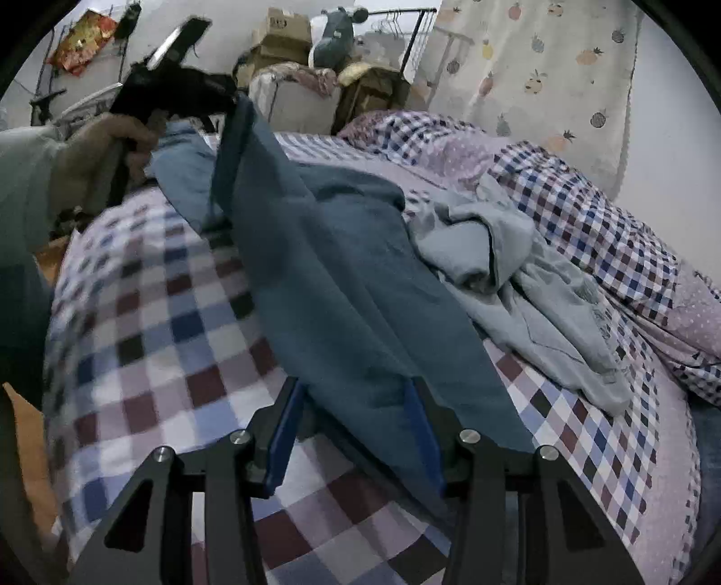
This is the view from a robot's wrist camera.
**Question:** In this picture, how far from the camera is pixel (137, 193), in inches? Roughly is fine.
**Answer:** 12 inches

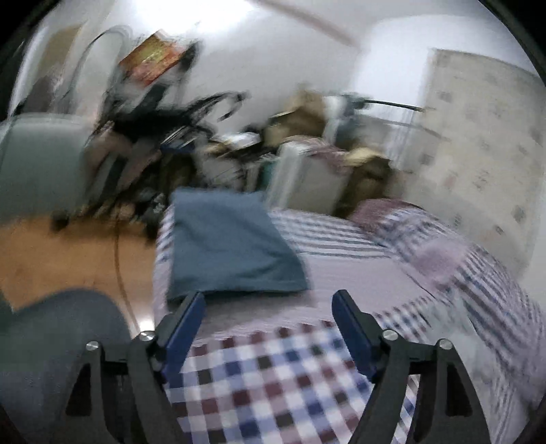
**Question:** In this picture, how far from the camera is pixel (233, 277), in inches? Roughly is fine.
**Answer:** 14 inches

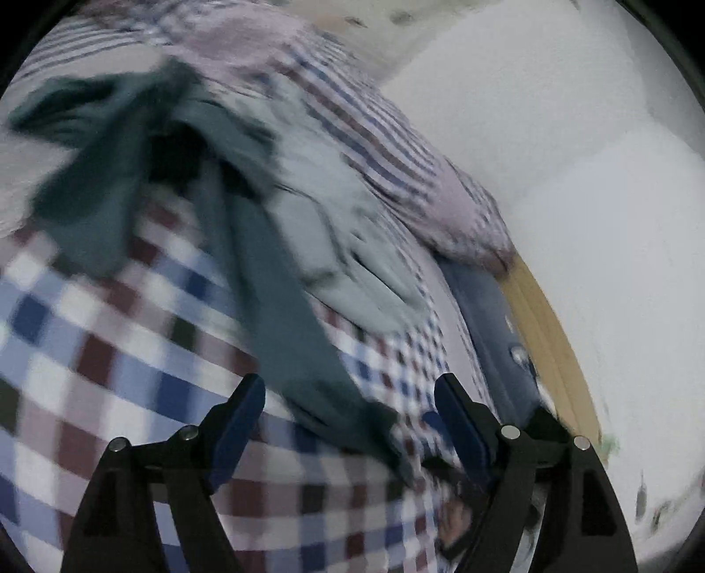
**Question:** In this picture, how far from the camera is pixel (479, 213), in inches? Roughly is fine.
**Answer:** 37 inches

